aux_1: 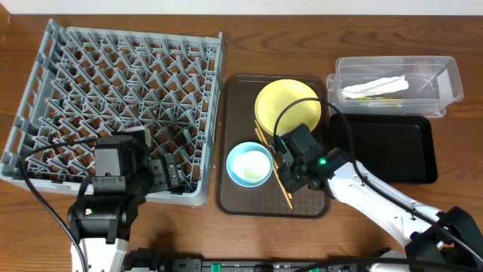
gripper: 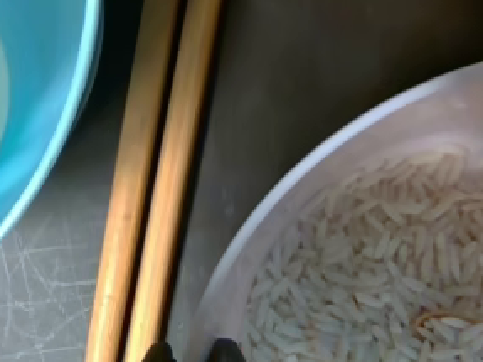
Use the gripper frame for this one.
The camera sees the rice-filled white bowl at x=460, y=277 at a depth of 4.6 inches.
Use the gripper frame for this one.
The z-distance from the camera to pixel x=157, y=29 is 4.7 inches.
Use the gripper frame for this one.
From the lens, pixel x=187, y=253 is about 5.0 inches away.
